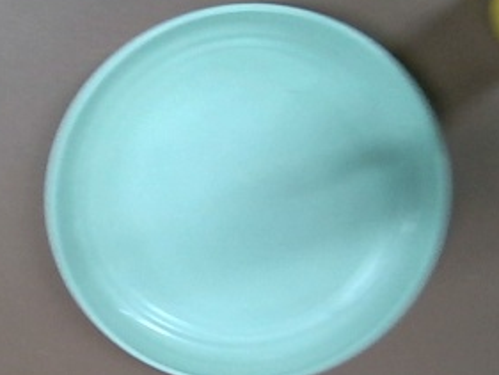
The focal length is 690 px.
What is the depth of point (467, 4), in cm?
32.7
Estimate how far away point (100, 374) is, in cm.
41.4
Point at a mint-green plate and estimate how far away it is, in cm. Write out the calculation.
Location: (247, 189)
Edges: (47, 194), (448, 194)
Span in pixels = 448 - 47 = 401 px
Actual span ≈ 19.9 cm
Distance = focal length × actual span / span in pixels = 690 × 19.9 / 401 = 34.2 cm
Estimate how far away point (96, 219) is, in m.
0.36
